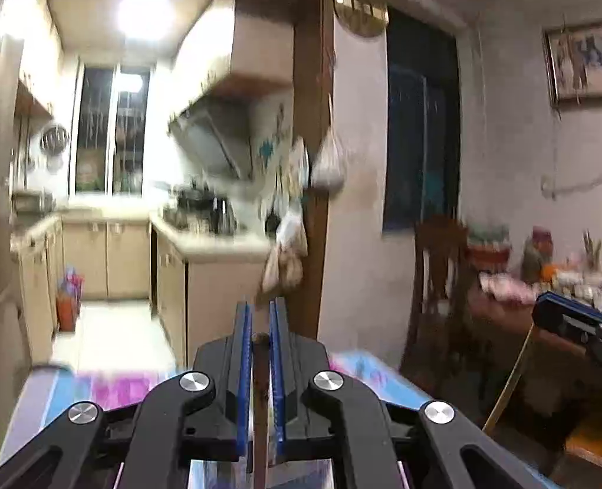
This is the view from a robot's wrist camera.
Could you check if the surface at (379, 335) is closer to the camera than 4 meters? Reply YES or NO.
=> YES
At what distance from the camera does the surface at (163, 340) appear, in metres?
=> 2.37
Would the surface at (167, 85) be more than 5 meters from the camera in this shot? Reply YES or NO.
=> NO
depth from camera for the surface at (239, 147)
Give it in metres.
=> 2.35
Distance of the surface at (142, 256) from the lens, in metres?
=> 2.90
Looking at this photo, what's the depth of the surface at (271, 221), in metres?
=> 2.06
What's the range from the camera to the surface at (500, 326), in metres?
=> 1.07
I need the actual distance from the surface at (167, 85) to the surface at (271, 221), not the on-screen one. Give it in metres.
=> 2.19
